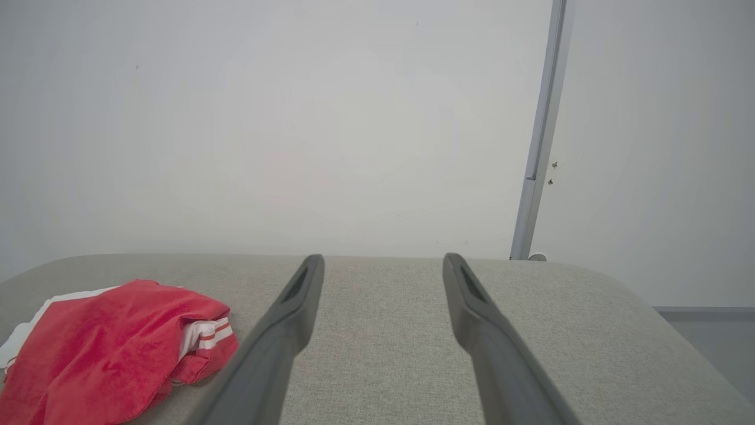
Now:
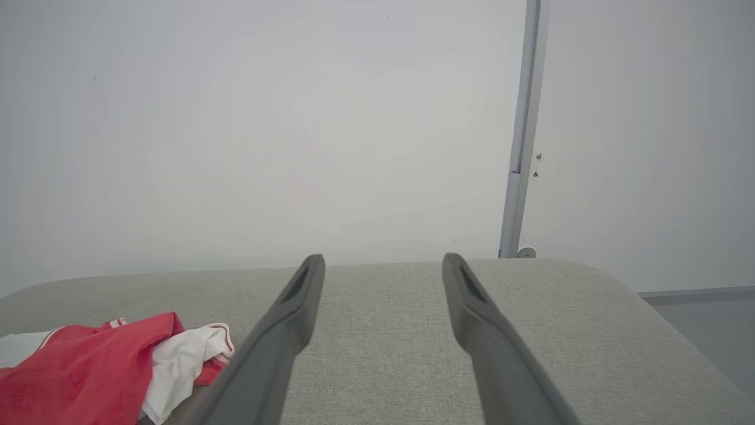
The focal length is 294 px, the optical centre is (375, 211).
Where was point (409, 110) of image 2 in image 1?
[431, 112]
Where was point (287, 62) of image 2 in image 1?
[318, 61]
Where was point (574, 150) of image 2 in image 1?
[590, 160]
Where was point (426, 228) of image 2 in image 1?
[440, 227]
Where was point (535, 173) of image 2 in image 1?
[550, 181]
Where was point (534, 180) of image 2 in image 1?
[548, 187]
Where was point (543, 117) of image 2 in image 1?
[560, 126]
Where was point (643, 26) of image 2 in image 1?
[664, 43]
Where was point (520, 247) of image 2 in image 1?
[531, 252]
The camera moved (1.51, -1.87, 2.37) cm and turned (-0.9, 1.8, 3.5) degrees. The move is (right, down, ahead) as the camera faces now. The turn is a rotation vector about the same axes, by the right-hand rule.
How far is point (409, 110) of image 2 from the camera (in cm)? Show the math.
Same point in image 1: (431, 112)
Lens distortion: small
Corrected for the turn = (431, 112) rotated by (0.9, -1.8, -3.5) degrees = (415, 104)
Disparity in x = 415 - 409 = 6 px, too small to triangulate
Estimated depth ≈ 54.7 cm
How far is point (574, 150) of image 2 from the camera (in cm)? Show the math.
Same point in image 1: (590, 160)
Lens distortion: small
Corrected for the turn = (590, 160) rotated by (0.9, -1.8, -3.5) degrees = (573, 144)
Disparity in y = 144 - 150 = -6 px, too small to triangulate
Estimated depth ≈ 62.4 cm
